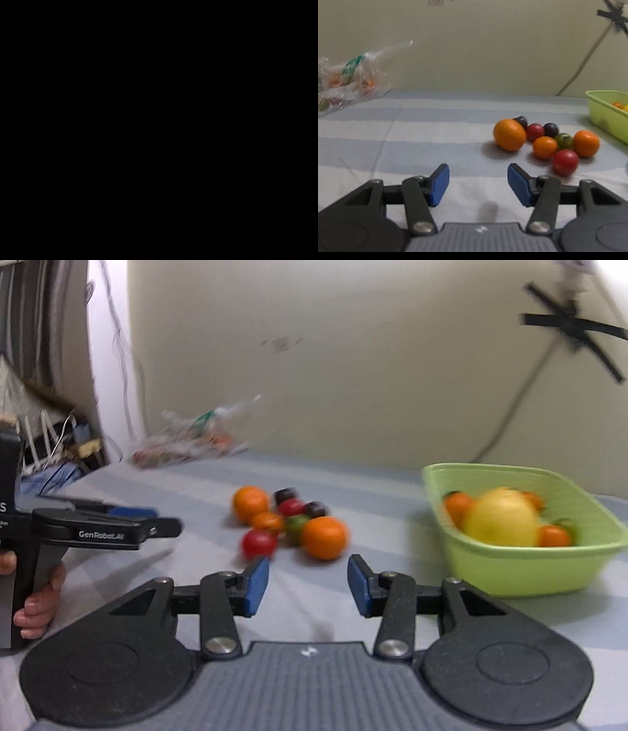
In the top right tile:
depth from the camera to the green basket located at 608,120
283 mm
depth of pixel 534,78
471 mm
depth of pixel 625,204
59 mm
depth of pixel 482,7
382 mm
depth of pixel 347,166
199 mm
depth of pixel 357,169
197 mm
